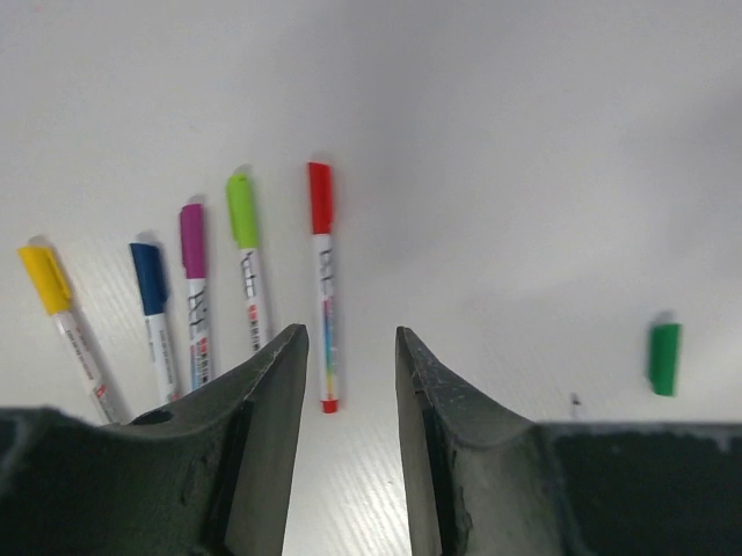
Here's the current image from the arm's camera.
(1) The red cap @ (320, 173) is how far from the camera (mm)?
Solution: 252 mm.
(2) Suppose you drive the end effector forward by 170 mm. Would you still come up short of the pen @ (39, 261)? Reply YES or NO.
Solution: NO.
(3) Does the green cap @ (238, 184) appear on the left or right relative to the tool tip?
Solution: Left.
